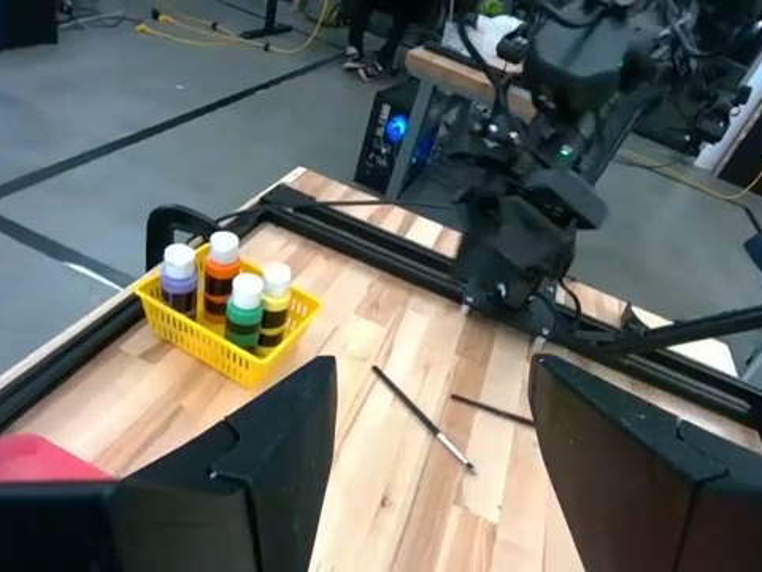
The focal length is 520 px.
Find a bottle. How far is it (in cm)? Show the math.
Location: (178, 277)
Opposite edges: (178, 243), (178, 310)
Apparent size = 310 − 243 = 67 px
Real size ≈ 6.5 cm
Depth = focal length × real size / apparent size = 520 × 6.5 / 67 = 50.4 cm
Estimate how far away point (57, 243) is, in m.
1.814
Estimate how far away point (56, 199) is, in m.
2.015
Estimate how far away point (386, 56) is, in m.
4.287
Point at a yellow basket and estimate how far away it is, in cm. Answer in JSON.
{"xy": [250, 367], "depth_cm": 47.4}
